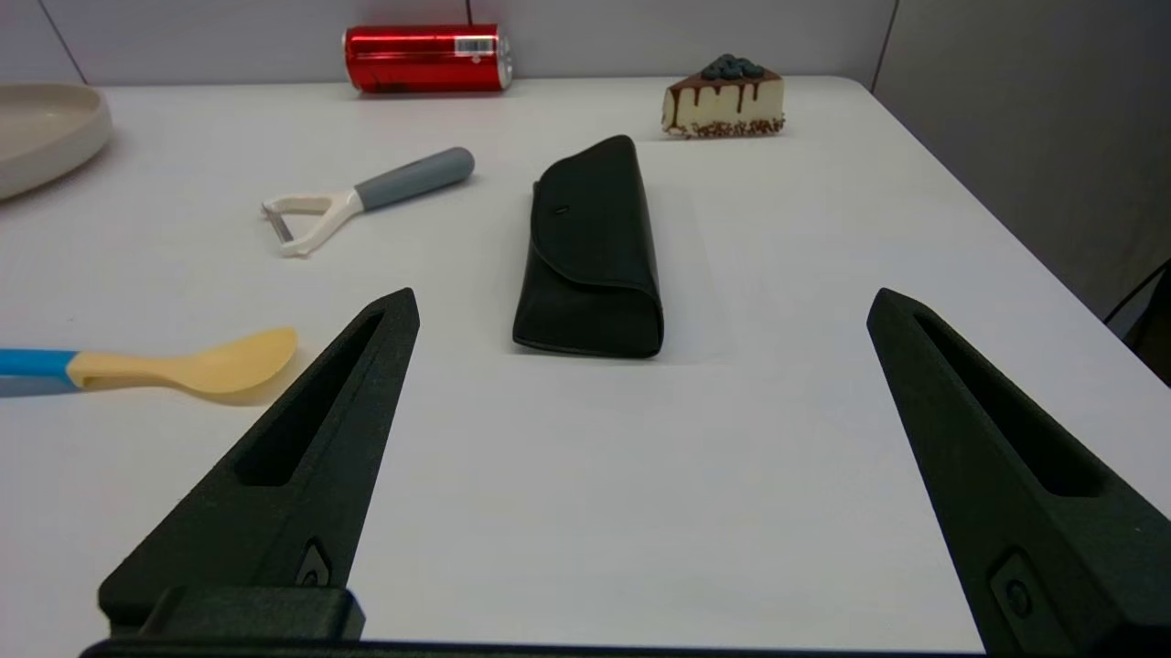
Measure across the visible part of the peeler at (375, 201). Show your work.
True size: about 13.1 cm
Edges: (275, 230), (469, 175)
Size in the image = sqrt((469 - 275)^2 + (230 - 175)^2) = 202 px
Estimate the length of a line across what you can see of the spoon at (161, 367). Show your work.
True size: about 9.9 cm
Edges: (50, 376), (290, 357)
Size in the image = sqrt((290 - 50)^2 + (376 - 357)^2) = 241 px
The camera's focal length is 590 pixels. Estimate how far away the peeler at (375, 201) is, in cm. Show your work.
Depth = focal length * true size / size in the image = 590 * 13.1 / 202 = 38.3 cm
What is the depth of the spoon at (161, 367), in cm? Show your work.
Depth = focal length * true size / size in the image = 590 * 9.9 / 241 = 24.2 cm
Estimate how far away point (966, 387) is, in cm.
9.7
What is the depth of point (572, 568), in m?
0.193
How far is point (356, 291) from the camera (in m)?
0.319
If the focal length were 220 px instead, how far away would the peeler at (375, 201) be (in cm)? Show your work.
Depth = focal length * true size / size in the image = 220 * 13.1 / 202 = 14.3 cm
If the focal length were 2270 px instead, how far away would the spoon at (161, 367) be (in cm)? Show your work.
Depth = focal length * true size / size in the image = 2270 * 9.9 / 241 = 93.2 cm
